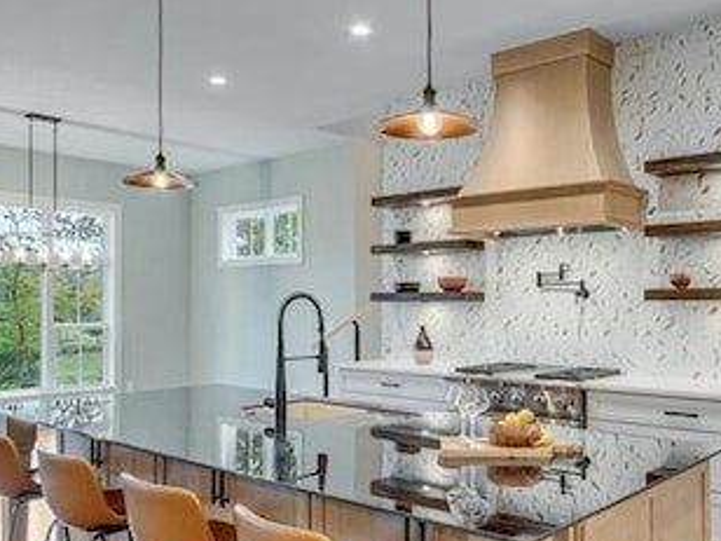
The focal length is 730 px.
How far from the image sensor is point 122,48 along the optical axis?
16.0ft

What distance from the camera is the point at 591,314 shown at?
4697mm

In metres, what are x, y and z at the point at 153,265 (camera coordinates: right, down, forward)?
(-2.49, -0.05, 9.12)

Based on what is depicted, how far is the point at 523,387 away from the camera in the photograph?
13.7 ft

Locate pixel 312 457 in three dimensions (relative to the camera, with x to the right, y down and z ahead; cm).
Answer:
(-14, 59, 231)

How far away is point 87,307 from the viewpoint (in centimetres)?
864

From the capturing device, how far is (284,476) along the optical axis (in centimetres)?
208

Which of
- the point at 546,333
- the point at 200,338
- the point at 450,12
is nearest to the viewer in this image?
the point at 450,12

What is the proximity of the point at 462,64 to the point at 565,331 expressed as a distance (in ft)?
6.45

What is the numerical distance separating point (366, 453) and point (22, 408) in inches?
76.6

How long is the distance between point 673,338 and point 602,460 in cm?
246

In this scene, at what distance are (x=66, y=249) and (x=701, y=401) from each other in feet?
16.9

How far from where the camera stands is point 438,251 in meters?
5.61

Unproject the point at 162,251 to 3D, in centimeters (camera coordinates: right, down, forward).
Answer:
(-241, -22, 922)

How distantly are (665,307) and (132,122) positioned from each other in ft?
16.3

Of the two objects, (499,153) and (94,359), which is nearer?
(499,153)

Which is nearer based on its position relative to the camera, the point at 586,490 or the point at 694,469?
the point at 586,490

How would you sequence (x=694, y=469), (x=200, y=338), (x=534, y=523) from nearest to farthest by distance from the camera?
(x=534, y=523) → (x=694, y=469) → (x=200, y=338)

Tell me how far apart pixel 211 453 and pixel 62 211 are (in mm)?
6650

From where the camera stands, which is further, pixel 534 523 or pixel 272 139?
pixel 272 139

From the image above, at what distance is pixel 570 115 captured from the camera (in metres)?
4.35

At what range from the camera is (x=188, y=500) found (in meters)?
2.13

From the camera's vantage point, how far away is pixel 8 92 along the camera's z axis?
5944 mm
